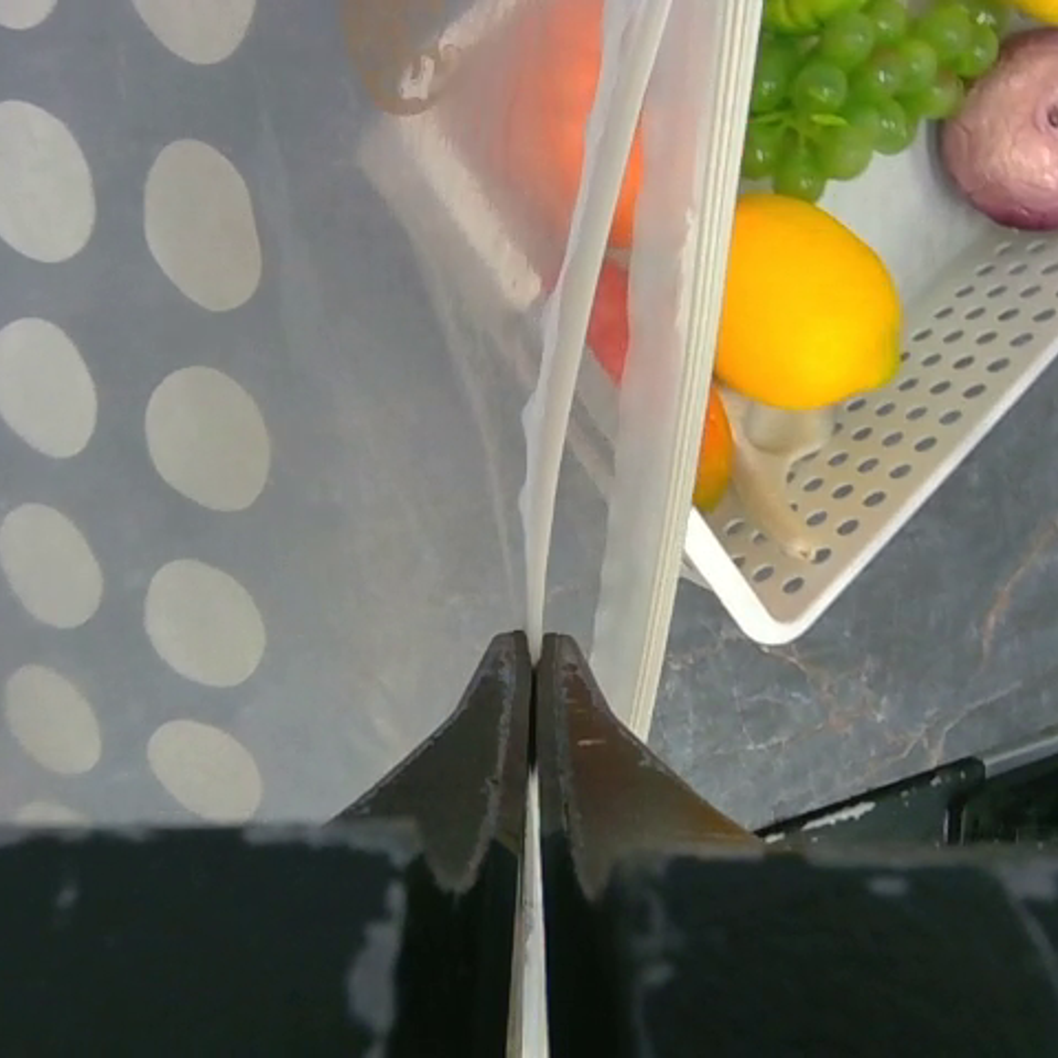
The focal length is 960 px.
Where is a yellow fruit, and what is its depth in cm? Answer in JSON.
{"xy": [810, 298], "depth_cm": 30.9}
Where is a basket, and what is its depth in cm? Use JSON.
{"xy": [1003, 287], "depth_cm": 38.5}
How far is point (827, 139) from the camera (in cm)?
32.7
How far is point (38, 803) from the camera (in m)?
0.297
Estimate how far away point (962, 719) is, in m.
0.485
